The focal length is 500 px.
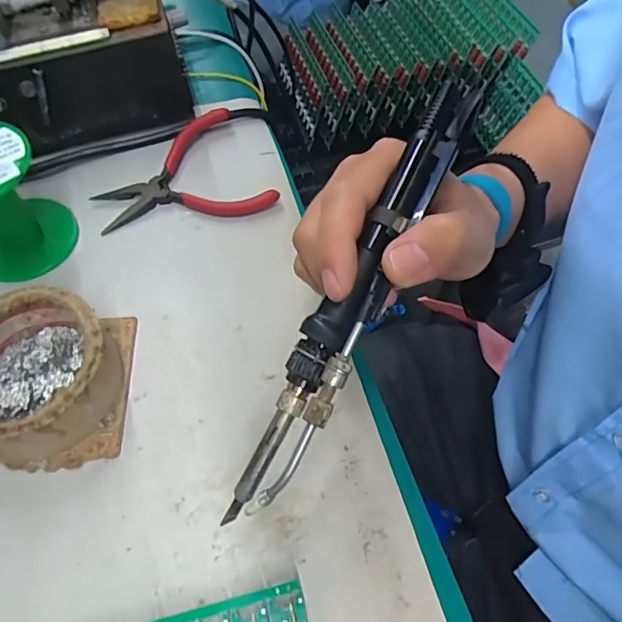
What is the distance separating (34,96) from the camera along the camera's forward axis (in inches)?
13.45

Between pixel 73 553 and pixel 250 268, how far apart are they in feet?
0.618

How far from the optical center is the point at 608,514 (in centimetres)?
33.5

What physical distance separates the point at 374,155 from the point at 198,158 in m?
0.195

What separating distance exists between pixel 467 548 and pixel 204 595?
323mm

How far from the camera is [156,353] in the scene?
30.0 cm

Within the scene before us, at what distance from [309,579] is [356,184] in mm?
186

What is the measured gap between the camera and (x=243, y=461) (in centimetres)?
26.8

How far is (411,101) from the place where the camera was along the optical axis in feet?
2.430

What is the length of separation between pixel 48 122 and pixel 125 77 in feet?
0.210

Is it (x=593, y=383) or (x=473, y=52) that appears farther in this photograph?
(x=473, y=52)

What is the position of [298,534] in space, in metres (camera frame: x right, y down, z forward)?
(-0.006, 0.111, 0.250)

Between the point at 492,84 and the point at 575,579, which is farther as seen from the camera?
the point at 492,84

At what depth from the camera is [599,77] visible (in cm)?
33.3

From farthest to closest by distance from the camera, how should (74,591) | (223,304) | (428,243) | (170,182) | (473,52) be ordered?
(473,52) > (170,182) > (223,304) > (74,591) > (428,243)

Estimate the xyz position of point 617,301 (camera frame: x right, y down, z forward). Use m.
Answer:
(0.182, -0.006, 0.298)

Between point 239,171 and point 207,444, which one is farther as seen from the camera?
point 239,171

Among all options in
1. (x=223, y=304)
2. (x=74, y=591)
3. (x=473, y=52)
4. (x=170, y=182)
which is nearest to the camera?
(x=74, y=591)

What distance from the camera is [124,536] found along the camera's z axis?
0.250m

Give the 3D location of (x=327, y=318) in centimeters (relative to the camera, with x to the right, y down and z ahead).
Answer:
(0.7, 0.3, 21.4)

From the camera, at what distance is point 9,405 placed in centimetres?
27.8

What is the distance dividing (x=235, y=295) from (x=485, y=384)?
11.91 inches

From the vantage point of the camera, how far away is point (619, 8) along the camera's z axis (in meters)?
0.347
